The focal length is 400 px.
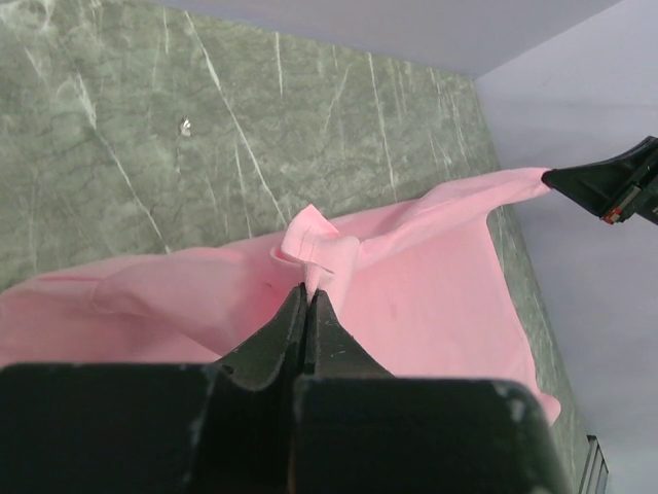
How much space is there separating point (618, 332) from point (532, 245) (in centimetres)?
20.2

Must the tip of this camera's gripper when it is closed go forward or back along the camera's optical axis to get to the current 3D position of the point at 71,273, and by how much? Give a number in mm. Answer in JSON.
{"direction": "forward", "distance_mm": 55}

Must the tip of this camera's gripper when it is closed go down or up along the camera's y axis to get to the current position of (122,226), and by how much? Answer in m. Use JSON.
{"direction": "up", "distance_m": 0.031}

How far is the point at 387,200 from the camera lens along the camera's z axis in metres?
0.428

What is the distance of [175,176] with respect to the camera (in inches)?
10.18

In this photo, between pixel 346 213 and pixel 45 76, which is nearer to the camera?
pixel 45 76

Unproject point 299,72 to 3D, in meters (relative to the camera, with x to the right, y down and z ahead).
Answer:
(-0.026, -0.164, 0.372)

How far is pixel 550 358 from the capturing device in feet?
2.227

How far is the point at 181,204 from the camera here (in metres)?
0.258

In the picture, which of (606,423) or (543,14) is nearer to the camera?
(543,14)

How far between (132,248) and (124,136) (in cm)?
6.9

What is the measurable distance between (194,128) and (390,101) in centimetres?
27.9

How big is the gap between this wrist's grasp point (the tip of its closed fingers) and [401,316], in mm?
264

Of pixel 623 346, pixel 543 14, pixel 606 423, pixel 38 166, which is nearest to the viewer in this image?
pixel 38 166

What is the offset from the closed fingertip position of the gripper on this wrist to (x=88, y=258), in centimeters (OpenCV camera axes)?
(-12.1, -1.3, 6.3)

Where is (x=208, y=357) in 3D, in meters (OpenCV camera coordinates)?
(-0.069, 0.062, 0.232)

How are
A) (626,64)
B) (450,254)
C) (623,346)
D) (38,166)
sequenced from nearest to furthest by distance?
(38,166)
(450,254)
(626,64)
(623,346)

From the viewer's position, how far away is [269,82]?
34.1cm

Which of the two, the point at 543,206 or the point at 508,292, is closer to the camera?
the point at 508,292

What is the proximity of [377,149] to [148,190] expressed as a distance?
0.264m

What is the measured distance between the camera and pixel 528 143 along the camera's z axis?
70.6cm

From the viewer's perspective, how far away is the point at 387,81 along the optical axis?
0.488 metres

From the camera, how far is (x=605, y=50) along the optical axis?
0.611m

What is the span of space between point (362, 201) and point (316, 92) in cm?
11.3

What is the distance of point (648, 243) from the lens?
2.057ft

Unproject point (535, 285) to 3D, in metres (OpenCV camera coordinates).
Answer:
(0.367, 0.064, 0.707)

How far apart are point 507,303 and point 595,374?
0.974 ft
